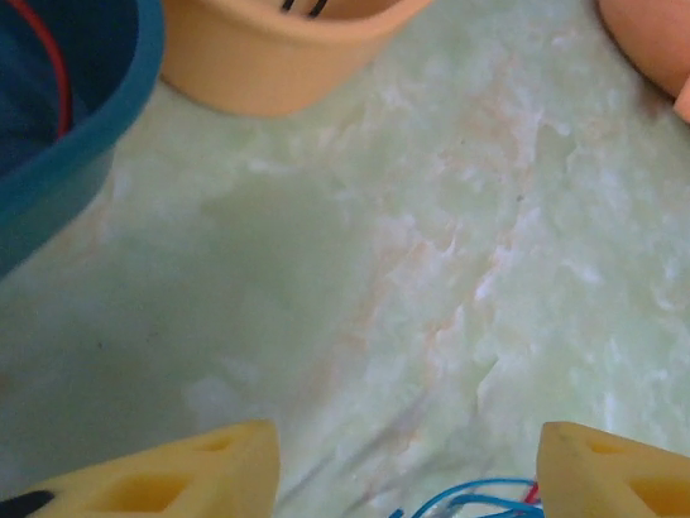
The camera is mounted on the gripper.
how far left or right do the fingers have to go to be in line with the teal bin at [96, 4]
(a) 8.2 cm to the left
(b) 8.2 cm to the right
(a)
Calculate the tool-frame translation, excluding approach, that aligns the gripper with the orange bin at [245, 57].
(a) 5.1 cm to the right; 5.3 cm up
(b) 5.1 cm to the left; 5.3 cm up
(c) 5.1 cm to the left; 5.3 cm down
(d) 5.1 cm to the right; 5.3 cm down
(b)
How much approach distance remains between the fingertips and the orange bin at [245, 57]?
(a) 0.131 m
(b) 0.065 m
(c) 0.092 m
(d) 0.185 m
(c)
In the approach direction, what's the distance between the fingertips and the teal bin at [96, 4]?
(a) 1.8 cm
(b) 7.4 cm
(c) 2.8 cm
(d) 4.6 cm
(b)
